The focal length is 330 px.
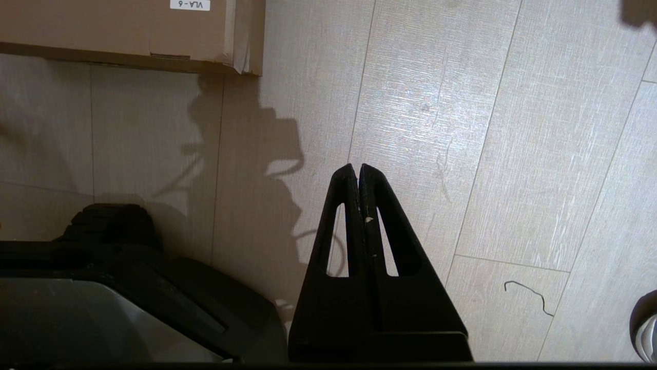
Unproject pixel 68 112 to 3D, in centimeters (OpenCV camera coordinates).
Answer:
(-39.8, -11.3, 50.0)

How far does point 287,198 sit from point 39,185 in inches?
15.88

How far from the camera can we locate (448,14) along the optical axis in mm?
447

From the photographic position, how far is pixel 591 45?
451 mm

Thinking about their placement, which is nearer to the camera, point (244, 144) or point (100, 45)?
point (100, 45)

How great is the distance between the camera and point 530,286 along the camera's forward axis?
21.64 inches

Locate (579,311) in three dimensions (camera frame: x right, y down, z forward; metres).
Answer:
(0.424, 0.213, 0.558)

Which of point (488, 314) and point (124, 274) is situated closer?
point (124, 274)

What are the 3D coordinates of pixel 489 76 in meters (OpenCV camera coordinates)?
(0.226, -0.156, 0.466)

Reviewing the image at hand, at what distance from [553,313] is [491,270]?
0.139 meters

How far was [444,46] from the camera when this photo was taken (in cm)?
45.8

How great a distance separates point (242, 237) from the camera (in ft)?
1.786

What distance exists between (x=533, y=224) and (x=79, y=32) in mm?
640

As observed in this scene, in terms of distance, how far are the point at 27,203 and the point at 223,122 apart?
0.360m

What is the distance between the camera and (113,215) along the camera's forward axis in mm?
449

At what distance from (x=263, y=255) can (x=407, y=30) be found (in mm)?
407

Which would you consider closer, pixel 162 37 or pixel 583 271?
pixel 162 37

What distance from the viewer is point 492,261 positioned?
54.1 centimetres

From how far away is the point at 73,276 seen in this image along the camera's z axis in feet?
0.983

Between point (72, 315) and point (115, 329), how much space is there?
0.135 ft

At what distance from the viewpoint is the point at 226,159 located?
51.2 cm
